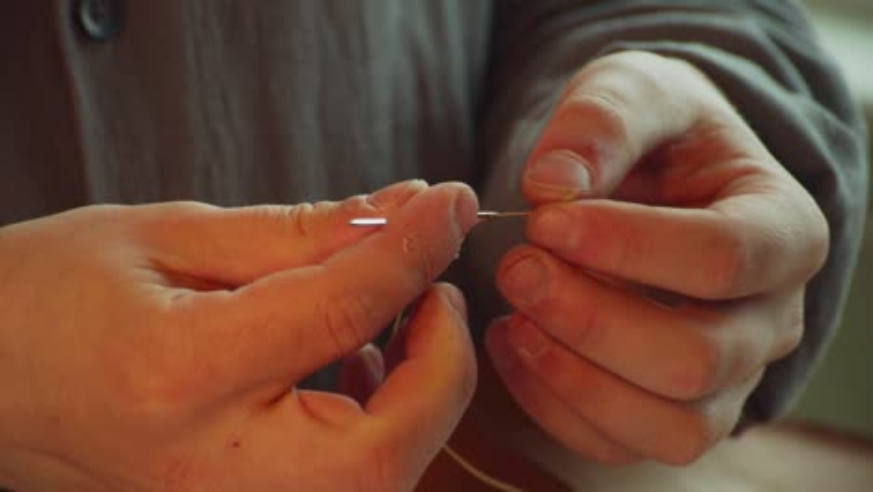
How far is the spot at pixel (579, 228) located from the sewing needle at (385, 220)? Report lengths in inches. roughly 2.5 in
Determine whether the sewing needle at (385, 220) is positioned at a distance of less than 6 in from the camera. no
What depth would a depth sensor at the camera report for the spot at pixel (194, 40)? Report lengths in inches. roughly 16.4 in
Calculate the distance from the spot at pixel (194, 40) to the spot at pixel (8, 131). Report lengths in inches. roughly 2.5 in
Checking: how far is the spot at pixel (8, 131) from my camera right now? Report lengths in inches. roughly 15.3 in
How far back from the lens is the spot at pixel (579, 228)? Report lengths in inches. roughly 15.6 in
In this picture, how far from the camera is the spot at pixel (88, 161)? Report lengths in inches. roughly 15.5 in
